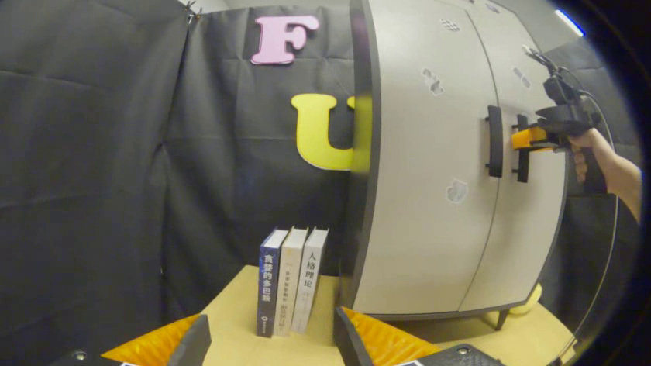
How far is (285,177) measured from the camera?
3.021 ft

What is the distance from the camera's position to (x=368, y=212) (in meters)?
0.441

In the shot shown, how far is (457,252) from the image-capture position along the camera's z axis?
0.440m

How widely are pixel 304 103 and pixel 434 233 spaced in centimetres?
70.7

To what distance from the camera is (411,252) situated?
0.444 metres

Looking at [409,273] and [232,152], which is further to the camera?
[232,152]

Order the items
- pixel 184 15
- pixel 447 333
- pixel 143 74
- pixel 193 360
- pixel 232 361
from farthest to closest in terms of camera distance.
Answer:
pixel 184 15 → pixel 143 74 → pixel 447 333 → pixel 232 361 → pixel 193 360

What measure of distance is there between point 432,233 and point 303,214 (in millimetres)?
574

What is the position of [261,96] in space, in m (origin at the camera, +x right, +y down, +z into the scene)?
(-0.239, -0.396, 0.911)

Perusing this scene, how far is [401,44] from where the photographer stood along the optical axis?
0.413 metres

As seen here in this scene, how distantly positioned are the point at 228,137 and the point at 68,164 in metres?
0.607

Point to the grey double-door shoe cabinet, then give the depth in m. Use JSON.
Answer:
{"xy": [435, 146], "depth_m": 0.426}

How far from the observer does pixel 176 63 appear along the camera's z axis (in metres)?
0.825

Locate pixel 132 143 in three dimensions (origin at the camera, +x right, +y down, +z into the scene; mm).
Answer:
(-655, -169, 656)

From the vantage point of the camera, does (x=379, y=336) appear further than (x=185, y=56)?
No

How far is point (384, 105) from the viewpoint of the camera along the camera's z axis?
1.397 feet

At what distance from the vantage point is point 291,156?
919 mm

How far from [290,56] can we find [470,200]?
90.9 centimetres
